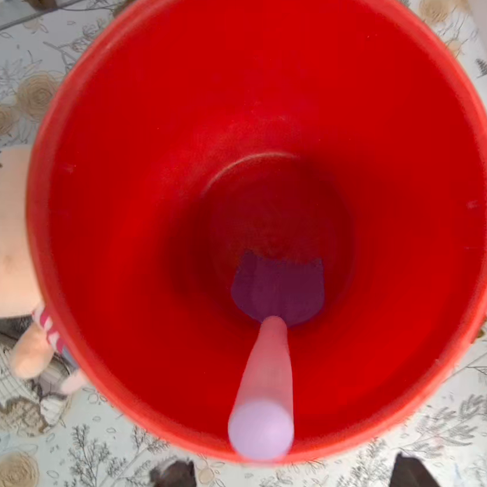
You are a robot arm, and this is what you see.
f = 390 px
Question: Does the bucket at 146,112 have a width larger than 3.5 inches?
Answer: Yes

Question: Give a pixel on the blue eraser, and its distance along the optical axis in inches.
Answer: The camera can't see the blue eraser from here.

